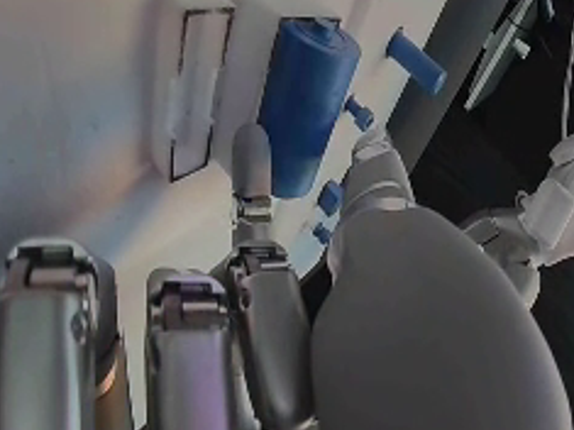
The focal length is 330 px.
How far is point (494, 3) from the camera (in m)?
0.429
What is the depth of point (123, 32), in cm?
8.0
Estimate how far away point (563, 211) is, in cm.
25.5
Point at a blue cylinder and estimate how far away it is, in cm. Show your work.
Location: (308, 101)
Opposite edges: (266, 97), (336, 117)
Size in the image = √((336 − 266)² + (117 − 97)²) = 73 px
True size ≈ 2.7 cm
Distance = focal length × true size ÷ size in the image = 330 × 2.7 ÷ 73 = 12.2 cm
